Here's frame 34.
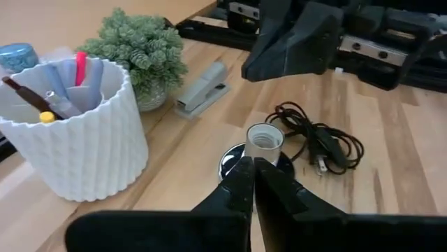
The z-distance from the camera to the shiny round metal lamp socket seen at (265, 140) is 10 inches.
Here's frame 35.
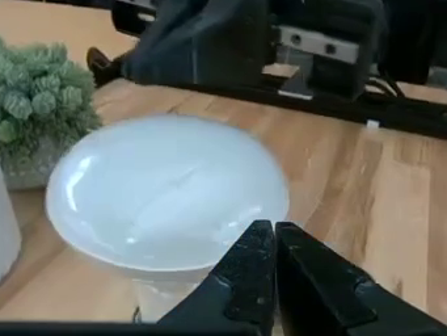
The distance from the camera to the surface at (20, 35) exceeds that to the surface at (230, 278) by 33 inches.
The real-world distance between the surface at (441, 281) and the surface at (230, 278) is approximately 13 inches.
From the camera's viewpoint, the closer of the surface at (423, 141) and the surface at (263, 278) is the surface at (263, 278).
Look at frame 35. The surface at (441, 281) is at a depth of 14 inches.
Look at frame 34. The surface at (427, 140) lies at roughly 14 inches from the camera.
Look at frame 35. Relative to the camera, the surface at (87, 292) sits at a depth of 13 inches.
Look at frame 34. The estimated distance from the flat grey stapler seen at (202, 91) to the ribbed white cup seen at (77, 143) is 8 inches.
